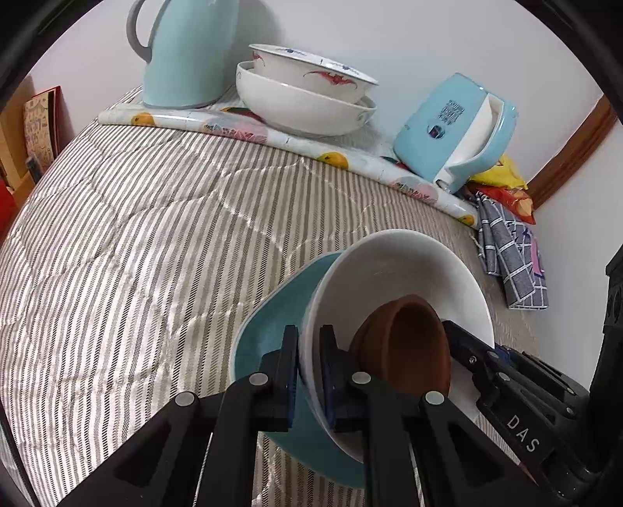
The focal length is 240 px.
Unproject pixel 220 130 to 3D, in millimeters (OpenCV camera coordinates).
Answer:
(-99, -159, 225)

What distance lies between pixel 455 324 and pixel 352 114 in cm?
23.1

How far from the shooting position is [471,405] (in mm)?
98

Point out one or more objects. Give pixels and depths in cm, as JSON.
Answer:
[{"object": "teal plate", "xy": [269, 332], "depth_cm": 13.3}, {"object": "striped quilted cover", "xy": [136, 234], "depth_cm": 15.7}, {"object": "small brown bowl", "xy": [409, 343], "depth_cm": 12.5}]

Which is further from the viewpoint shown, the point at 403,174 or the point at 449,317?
the point at 403,174

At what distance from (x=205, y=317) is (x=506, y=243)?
40.4cm

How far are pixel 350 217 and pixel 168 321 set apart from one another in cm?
19.5

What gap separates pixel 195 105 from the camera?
244 mm

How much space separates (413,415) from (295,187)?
0.22 m

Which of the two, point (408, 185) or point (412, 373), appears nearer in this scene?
point (412, 373)

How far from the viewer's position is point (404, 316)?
120 mm

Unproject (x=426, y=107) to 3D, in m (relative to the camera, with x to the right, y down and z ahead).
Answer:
(0.187, -0.258, 0.277)

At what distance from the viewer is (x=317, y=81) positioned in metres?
0.19

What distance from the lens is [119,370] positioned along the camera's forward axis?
4.39 inches

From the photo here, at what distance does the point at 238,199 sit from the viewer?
206mm

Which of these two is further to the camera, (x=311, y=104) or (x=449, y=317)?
(x=311, y=104)

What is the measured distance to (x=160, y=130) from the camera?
213mm

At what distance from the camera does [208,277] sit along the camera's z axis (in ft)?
0.54
